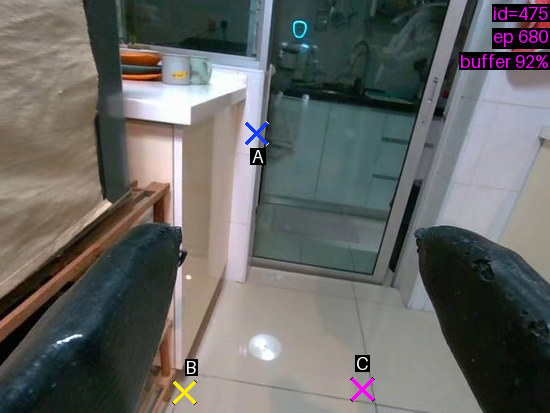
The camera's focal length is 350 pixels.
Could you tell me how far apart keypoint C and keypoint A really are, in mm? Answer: 837
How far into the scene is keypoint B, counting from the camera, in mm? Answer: 950
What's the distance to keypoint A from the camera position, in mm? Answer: 1124
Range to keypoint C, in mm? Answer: 1014
